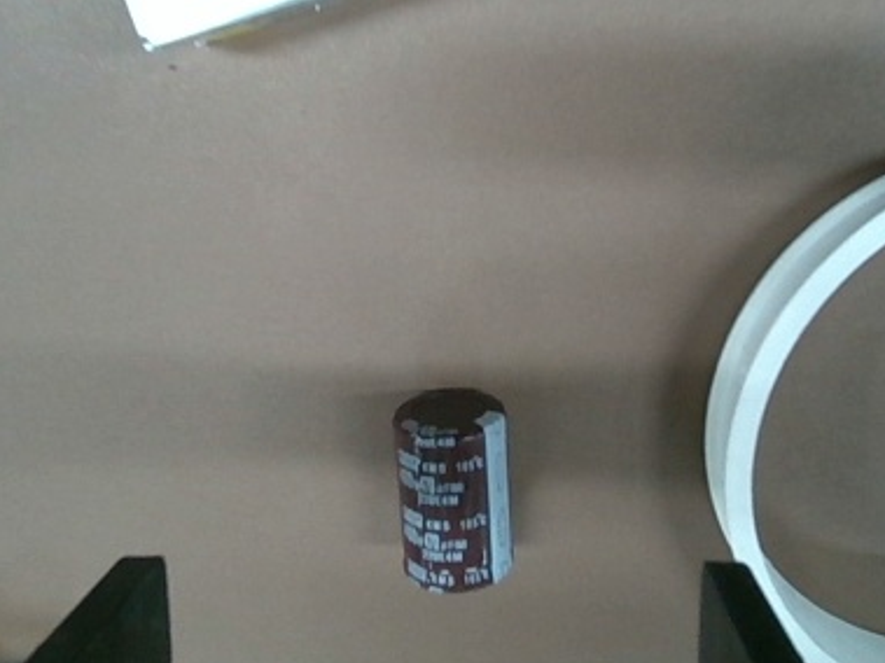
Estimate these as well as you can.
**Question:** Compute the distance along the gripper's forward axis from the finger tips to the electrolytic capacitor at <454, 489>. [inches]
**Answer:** roughly 2.6 inches

